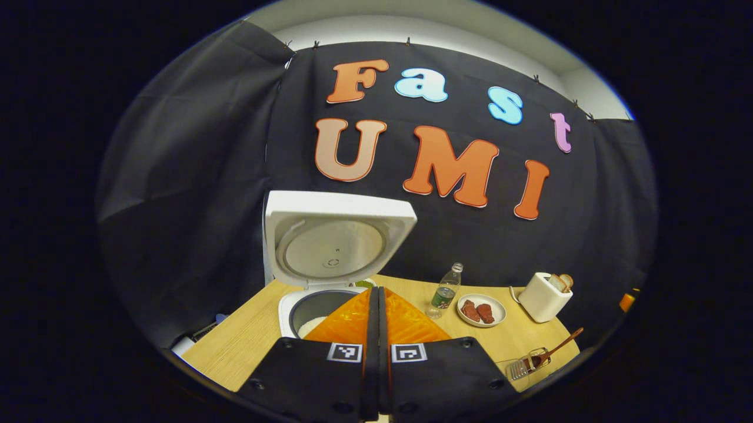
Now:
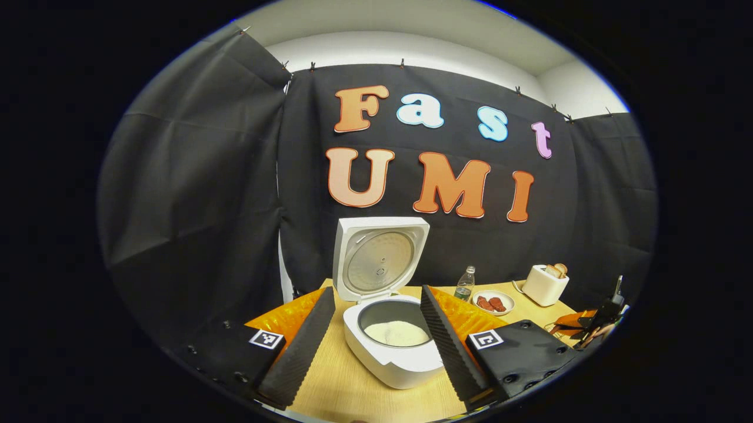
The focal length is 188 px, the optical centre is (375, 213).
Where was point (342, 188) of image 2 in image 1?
[328, 159]
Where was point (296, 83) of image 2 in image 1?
[298, 60]
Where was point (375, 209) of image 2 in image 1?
[361, 184]
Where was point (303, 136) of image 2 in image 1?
[297, 108]
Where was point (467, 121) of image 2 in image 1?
[475, 99]
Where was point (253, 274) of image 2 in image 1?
[229, 245]
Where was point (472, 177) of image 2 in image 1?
[476, 159]
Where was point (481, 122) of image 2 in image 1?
[492, 102]
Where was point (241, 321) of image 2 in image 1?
[211, 291]
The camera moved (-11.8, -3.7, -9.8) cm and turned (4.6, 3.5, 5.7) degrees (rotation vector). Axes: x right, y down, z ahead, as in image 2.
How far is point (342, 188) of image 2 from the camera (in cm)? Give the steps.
In image 1: (328, 159)
Lens distortion: too large to triangulate
Depth by eye ≈ 87.1 cm
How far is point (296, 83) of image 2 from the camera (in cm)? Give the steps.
In image 1: (298, 60)
Lens distortion: too large to triangulate
Depth by eye ≈ 78.7 cm
